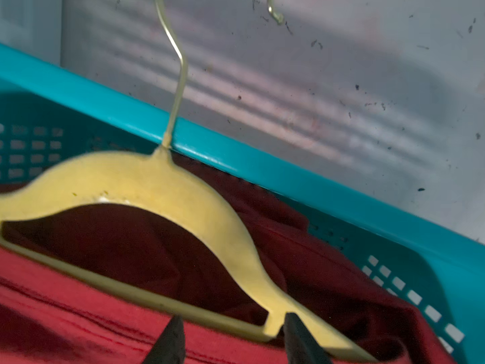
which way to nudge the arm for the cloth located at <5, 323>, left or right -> Confirmed: left.
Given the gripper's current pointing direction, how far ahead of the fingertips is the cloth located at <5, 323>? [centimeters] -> Still 1.2 centimeters.
